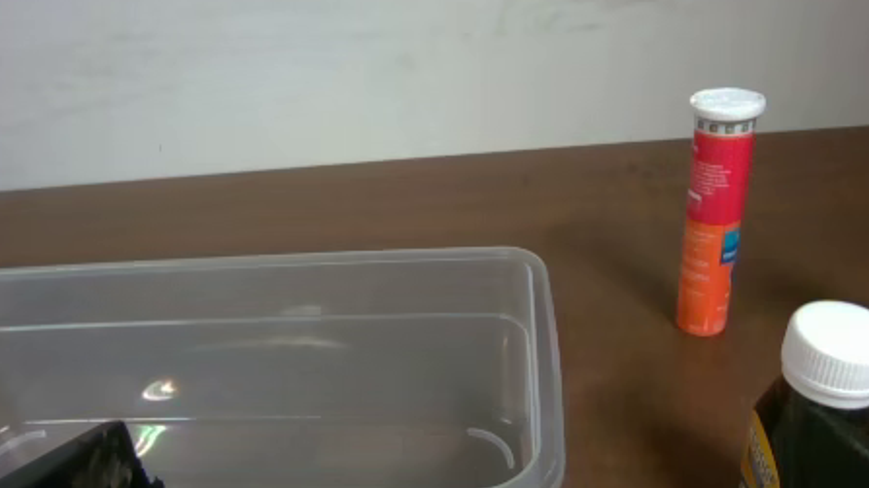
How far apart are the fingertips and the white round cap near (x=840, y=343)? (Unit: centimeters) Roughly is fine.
15
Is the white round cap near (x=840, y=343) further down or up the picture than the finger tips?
up
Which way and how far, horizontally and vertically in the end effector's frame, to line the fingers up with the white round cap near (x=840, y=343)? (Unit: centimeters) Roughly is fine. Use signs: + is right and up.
12, -4
